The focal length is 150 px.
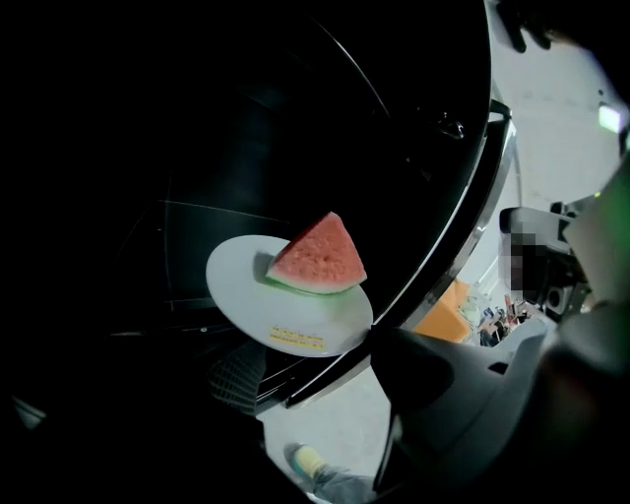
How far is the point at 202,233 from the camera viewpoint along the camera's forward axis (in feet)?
0.740

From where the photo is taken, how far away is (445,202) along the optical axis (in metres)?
0.179

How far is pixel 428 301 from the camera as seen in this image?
20.8cm

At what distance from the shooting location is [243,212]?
0.868ft

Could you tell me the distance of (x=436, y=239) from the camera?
191 millimetres

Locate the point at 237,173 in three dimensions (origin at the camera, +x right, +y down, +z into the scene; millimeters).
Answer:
(-136, -135, 220)

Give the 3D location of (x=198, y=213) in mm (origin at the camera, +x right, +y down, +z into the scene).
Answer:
(-201, -67, 208)

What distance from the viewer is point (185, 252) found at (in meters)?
0.219

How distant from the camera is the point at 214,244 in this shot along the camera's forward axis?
0.246 m

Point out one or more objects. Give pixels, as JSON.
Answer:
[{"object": "white plate", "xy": [259, 294]}, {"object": "dark fridge", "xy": [196, 148]}, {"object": "red watermelon wedge", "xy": [318, 259]}]

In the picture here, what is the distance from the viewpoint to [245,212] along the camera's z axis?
0.267 meters
